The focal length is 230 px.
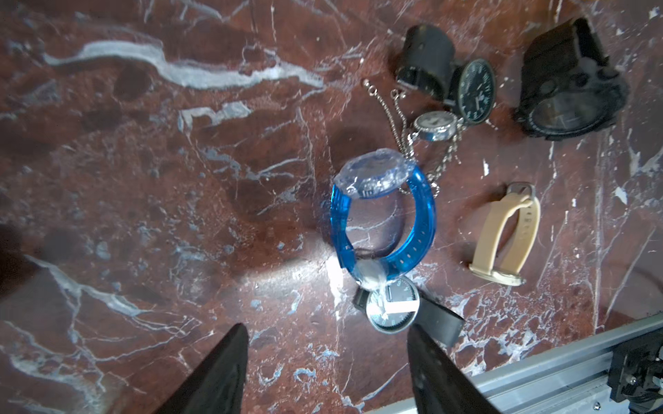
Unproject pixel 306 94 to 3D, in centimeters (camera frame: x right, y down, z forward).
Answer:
(-1.4, -6.1, 13.6)

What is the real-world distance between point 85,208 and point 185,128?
60 mm

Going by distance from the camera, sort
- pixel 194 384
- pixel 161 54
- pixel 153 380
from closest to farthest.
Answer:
pixel 194 384 → pixel 161 54 → pixel 153 380

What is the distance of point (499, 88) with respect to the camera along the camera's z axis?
6.95 inches

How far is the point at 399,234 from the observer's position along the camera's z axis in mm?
170

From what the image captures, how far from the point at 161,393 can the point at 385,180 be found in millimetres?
175

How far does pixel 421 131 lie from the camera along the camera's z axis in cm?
14.3

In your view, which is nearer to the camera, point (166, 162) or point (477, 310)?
point (166, 162)

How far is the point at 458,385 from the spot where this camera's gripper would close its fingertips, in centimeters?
4.7

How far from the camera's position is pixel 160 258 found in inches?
4.99

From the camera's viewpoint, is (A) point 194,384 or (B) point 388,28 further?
(B) point 388,28

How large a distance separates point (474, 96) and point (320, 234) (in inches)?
5.41

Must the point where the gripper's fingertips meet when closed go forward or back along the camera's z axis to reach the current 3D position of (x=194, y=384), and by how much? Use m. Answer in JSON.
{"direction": "back", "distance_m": 0.031}

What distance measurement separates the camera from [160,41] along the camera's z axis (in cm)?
11.3

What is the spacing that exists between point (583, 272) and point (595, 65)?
0.671ft

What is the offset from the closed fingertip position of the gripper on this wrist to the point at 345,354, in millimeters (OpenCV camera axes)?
(11, 53, 76)

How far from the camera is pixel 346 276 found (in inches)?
6.38

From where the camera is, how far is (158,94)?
0.115 meters

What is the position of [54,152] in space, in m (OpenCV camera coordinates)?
(-0.128, -0.023, 0.107)

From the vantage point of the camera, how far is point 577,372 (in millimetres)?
264

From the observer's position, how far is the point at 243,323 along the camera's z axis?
5.72 inches

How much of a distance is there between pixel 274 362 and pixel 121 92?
0.550ft

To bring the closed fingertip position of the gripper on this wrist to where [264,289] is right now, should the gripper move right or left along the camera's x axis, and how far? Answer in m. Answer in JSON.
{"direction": "left", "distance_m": 0.041}

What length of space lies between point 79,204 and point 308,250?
0.387 feet

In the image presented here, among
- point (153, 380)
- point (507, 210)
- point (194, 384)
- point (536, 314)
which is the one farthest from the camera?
point (536, 314)

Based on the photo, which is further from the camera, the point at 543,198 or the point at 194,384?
the point at 543,198

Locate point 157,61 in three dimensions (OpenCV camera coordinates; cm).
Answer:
(-8.4, -6.6, 11.3)
